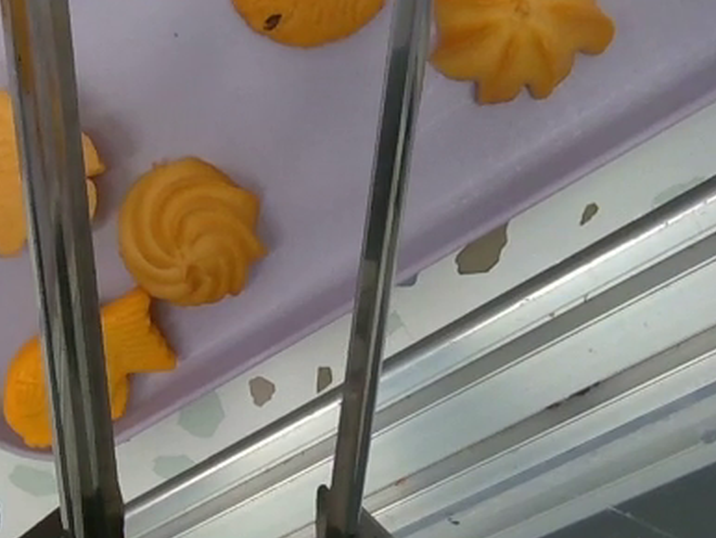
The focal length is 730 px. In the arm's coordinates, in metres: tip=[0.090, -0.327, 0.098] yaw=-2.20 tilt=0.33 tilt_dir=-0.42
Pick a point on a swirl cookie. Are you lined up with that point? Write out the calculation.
Swirl cookie: pixel (190, 242)
Spot straight below the gripper: (245, 325)
Gap right in the picture ≈ -0.015 m
Gap up in the picture ≈ 0.030 m
Picture right, in the arm's axes = (cos(yaw), sin(yaw)) = (cos(-2.20), sin(-2.20)) = (-0.589, -0.808)
Picture up, in the arm's axes = (-sin(yaw), cos(yaw)) = (0.808, -0.589)
Move = gap right × picture right + gap up × picture up = -0.015 × (-0.589, -0.808) + 0.030 × (0.808, -0.589) = (0.033, -0.006) m
Target = tip + move = (0.090, -0.327) + (0.033, -0.006) = (0.123, -0.333) m
Distance to move = √(0.033² + (-0.006)²) = 0.034 m
Lined up (within 0.02 m)? 0.034 ≥ 0.02, so no
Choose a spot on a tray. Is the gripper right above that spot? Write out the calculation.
Tray: pixel (709, 2)
Spot straight below the gripper: (245, 325)
Gap right in the picture ≈ 0.109 m
Gap up in the picture ≈ 0.090 m
Picture right, in the arm's axes = (cos(yaw), sin(yaw)) = (cos(-2.20), sin(-2.20)) = (-0.589, -0.808)
Picture up, in the arm's axes = (-sin(yaw), cos(yaw)) = (0.808, -0.589)
Move = gap right × picture right + gap up × picture up = 0.109 × (-0.589, -0.808) + 0.090 × (0.808, -0.589) = (0.009, -0.141) m
Target = tip + move = (0.090, -0.327) + (0.009, -0.141) = (0.099, -0.468) m
Distance to move = √(0.009² + (-0.141)²) = 0.141 m
Lined up (within 0.02 m)? 0.141 ≥ 0.02, so no
